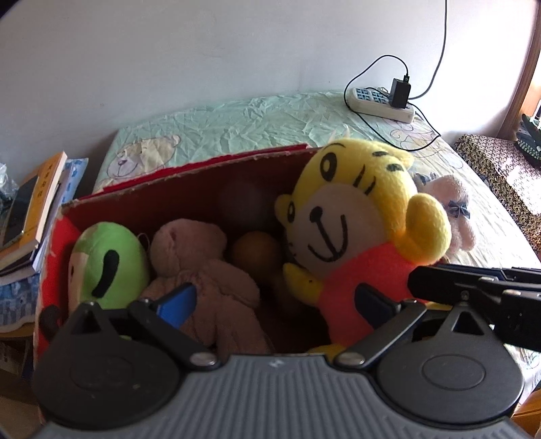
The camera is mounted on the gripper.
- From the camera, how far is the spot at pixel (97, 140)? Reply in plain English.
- Roughly 0.50 m from the viewpoint.
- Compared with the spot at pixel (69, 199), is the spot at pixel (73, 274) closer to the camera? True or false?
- True.
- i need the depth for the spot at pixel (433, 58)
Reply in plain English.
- Somewhere near 0.57 m.
